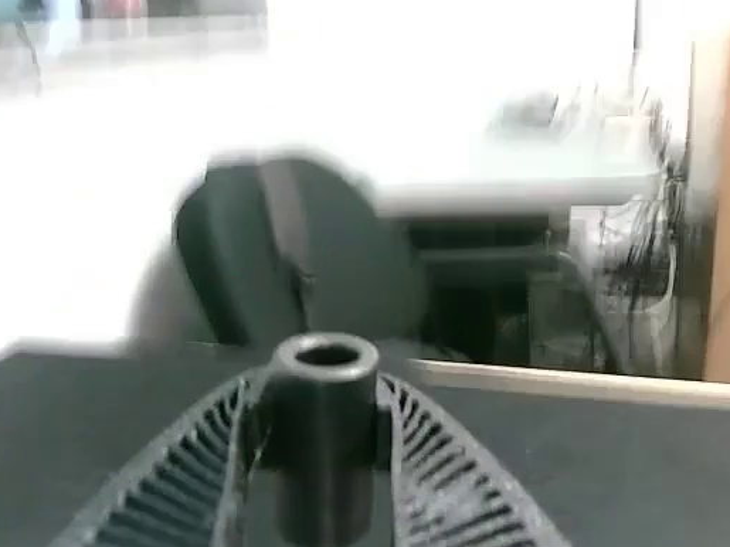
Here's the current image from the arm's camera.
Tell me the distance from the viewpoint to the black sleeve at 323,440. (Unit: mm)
approximately 118 mm
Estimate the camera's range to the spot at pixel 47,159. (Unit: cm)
approximately 64.2 cm
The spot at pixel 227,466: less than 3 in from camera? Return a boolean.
false
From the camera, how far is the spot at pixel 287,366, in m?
approximately 0.119 m
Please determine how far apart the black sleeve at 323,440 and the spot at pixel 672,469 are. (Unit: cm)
approximately 34.2 cm
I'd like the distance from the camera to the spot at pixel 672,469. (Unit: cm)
approximately 38.9 cm
